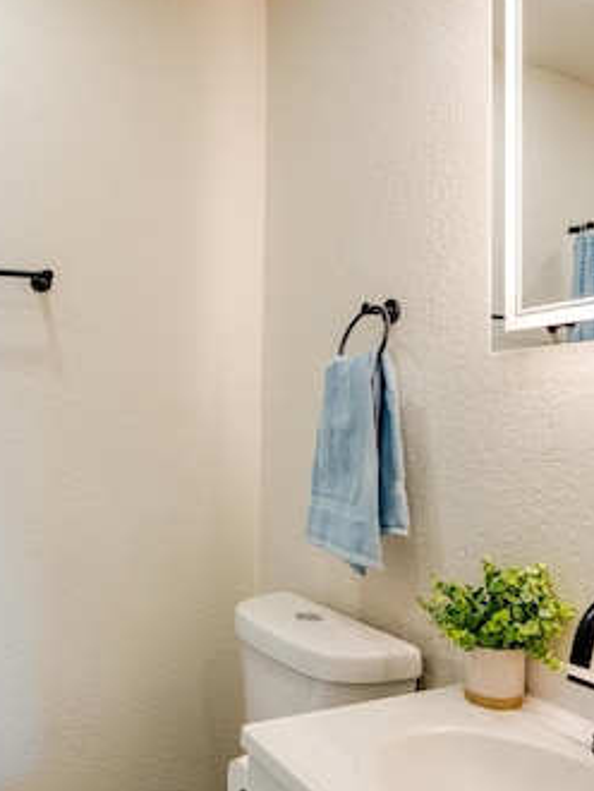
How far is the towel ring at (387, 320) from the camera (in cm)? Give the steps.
Edges: (337, 354), (398, 301)
True span ≈ 16.3 cm
Apparent span = √((398 − 337)² + (354 − 301)²) = 81 px
Focal length ≈ 680 px
Distance = focal length × true span / apparent span = 680 × 16.3 / 81 = 136.8 cm
